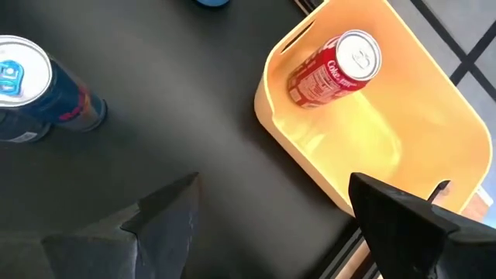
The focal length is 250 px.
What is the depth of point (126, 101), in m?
0.321
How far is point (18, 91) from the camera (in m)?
0.178
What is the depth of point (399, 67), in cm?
31.9
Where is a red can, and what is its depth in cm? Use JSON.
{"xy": [335, 73], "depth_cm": 26.1}
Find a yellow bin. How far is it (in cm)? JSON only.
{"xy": [401, 132], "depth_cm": 38.7}
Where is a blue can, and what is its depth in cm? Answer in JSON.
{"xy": [42, 92], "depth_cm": 18.1}
